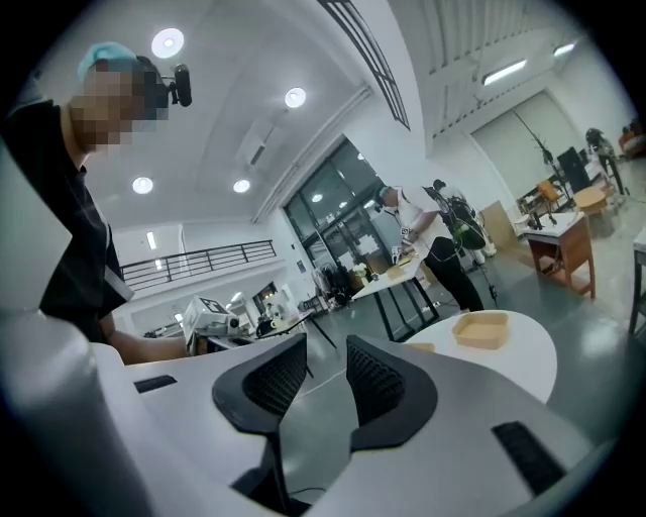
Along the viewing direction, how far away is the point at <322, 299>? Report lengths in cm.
Somewhere near 505.8 cm.
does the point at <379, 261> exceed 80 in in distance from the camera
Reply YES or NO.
YES
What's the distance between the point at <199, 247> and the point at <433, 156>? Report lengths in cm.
I'd say 679.7 cm.
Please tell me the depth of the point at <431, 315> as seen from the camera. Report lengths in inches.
Depth: 62.2 in.
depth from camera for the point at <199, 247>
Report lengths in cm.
About 404.4 cm.
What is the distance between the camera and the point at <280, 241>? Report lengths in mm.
Looks like 5768 mm.
